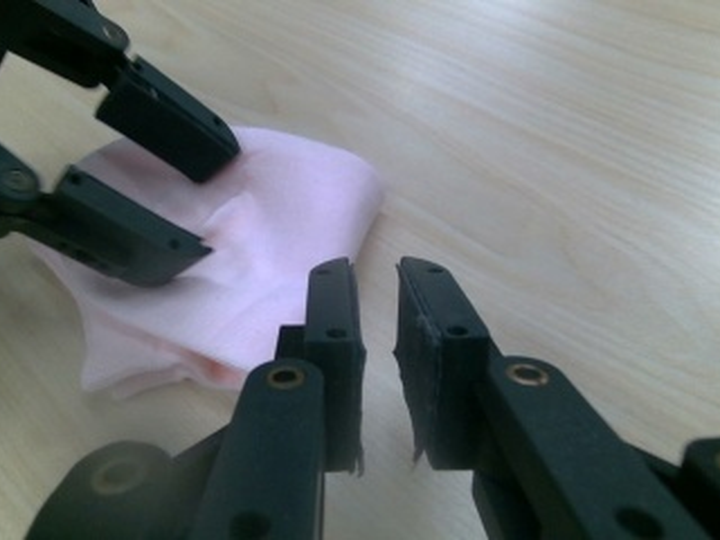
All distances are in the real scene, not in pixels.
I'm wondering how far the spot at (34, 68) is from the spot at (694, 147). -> The distance from the spot at (694, 147) to the spot at (34, 68) is 11.6 inches.
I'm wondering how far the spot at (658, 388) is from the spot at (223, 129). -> The distance from the spot at (223, 129) to the spot at (658, 388) is 5.8 inches.
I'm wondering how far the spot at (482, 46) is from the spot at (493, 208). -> The distance from the spot at (493, 208) to the spot at (482, 46) is 4.1 inches.
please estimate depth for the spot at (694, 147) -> From the lens, the spot at (694, 147) is about 7.5 inches away.
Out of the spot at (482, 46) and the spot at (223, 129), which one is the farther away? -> Between the spot at (482, 46) and the spot at (223, 129), the one lying at greater depth is the spot at (482, 46).
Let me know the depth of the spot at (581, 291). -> Looking through the camera, the spot at (581, 291) is about 6.0 inches away.
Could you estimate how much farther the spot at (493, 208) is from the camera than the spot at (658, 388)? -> Taking the spot at (658, 388) as the reference, the spot at (493, 208) is farther away by 1.5 inches.
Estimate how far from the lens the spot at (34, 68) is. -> Relative to the camera, the spot at (34, 68) sits at a depth of 9.1 inches.
